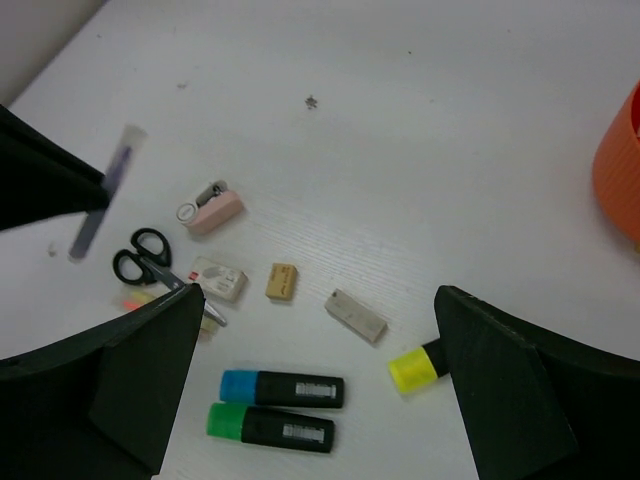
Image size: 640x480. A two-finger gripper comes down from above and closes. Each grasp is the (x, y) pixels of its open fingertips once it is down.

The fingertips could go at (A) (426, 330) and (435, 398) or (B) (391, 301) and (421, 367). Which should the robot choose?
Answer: A

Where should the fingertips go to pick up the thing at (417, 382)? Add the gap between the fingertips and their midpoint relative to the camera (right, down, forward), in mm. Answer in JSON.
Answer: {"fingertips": [[404, 340], [434, 398]], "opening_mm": 49, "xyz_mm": [82, 104, 315]}

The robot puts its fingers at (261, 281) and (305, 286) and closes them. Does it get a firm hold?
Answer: Yes

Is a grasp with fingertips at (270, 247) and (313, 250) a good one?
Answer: No

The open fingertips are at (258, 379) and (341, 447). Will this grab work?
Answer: No

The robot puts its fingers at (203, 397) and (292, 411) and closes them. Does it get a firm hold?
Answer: No

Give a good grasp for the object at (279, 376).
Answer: [[270, 461], [283, 359]]

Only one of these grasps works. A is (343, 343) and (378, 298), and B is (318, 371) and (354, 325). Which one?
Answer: A

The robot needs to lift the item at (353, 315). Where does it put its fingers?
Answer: [[341, 336], [369, 297]]

